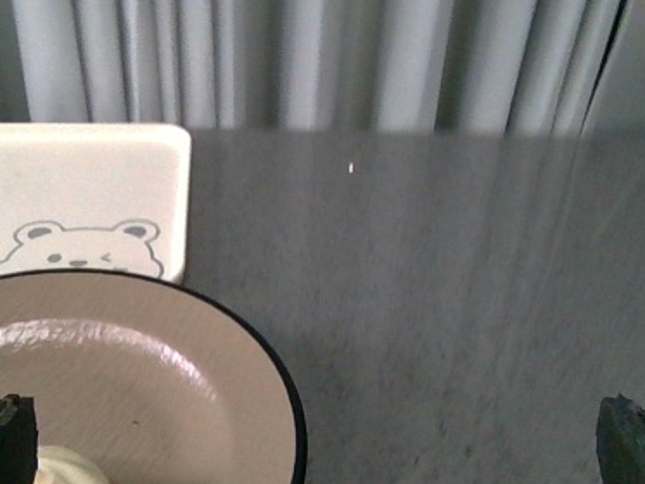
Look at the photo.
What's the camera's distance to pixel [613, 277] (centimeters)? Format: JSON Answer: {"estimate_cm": 49.3}
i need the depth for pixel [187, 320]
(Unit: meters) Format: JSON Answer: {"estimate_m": 0.334}
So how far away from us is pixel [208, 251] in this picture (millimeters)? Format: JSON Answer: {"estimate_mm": 477}
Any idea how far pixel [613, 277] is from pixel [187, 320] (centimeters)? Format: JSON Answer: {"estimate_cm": 30.8}
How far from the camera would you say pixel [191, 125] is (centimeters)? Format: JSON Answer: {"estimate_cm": 66.9}
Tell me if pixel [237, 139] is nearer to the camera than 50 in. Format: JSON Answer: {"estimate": true}
